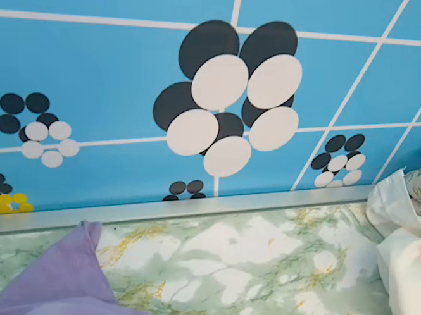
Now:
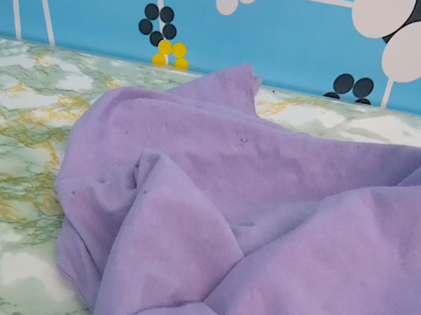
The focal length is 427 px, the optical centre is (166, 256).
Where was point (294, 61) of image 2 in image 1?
[128, 184]
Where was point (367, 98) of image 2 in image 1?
[201, 192]
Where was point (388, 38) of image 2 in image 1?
[204, 152]
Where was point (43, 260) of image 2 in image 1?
out of view
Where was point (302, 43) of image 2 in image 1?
[131, 171]
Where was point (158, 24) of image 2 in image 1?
out of view
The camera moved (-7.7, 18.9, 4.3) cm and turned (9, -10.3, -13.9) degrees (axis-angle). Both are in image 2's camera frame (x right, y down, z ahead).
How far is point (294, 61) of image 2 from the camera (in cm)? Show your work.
Match in image 1: (128, 184)
Lens distortion: small, but non-square pixels can throw off triangulation
Estimated depth ≈ 43.9 cm
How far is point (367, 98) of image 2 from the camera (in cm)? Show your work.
Match in image 1: (201, 192)
Lens distortion: small, but non-square pixels can throw off triangulation
Estimated depth ≈ 46.0 cm
